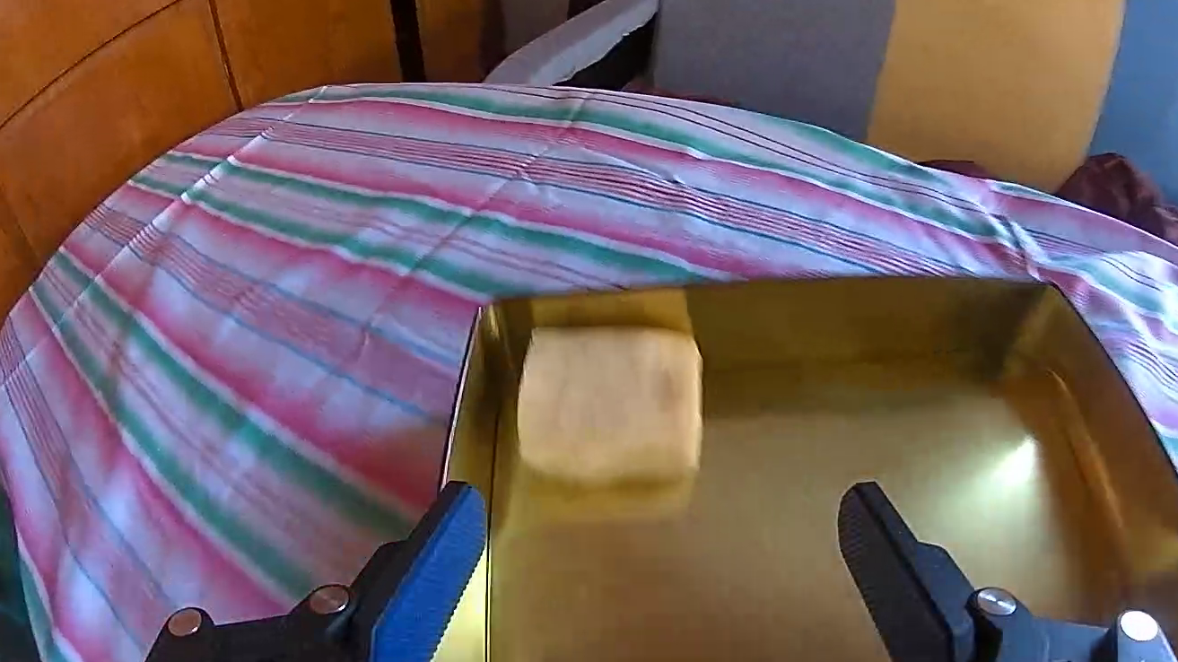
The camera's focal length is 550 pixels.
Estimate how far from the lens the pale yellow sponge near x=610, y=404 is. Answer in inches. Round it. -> Depth: 7 in.
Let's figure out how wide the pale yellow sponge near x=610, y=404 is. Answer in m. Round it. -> Probably around 0.06 m.
